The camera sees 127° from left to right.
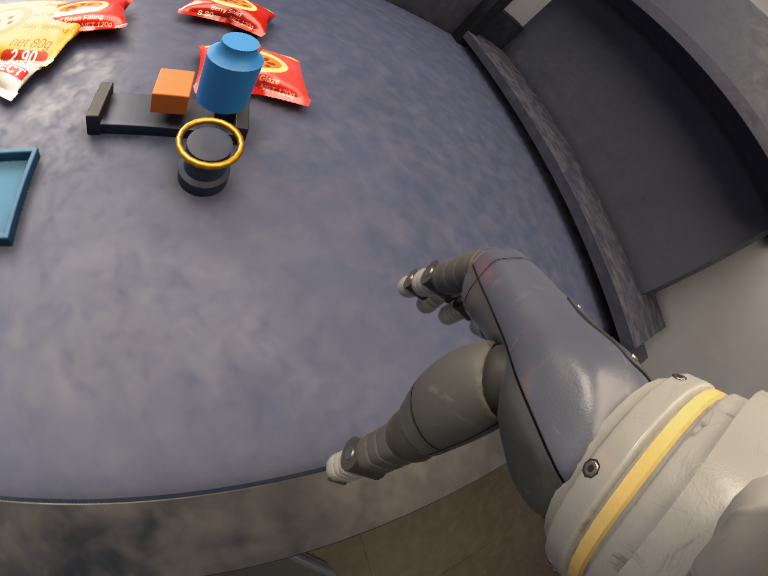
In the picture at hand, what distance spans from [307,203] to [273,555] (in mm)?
422

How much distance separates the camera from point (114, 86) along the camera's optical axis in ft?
1.129

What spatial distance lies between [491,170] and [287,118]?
1.732 ft

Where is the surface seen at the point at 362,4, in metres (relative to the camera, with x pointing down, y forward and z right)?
(-0.986, 0.921, -0.075)

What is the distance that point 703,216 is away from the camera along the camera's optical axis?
2.519ft

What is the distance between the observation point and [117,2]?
0.333 m

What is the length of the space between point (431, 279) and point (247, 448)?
0.257m

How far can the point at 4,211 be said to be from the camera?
0.214 m

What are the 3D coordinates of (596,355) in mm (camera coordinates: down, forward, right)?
(16, 71, 51)

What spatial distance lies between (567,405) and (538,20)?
1857mm

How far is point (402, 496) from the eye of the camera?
0.335 metres

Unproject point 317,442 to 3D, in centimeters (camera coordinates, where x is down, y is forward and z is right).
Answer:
(16.4, 33.9, -7.1)

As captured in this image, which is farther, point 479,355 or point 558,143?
point 558,143

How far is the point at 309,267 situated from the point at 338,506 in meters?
0.277

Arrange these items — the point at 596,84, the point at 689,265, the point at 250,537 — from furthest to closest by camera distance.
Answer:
the point at 596,84 → the point at 689,265 → the point at 250,537

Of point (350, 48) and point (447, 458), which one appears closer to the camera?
point (447, 458)

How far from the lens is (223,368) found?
1.042 ft

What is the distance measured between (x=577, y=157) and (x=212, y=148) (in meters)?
1.312

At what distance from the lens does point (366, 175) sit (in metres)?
0.545

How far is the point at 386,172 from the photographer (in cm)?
57.6

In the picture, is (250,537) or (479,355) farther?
(250,537)

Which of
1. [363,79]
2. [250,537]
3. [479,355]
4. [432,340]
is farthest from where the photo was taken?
[363,79]

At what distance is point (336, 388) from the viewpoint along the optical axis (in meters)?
0.377
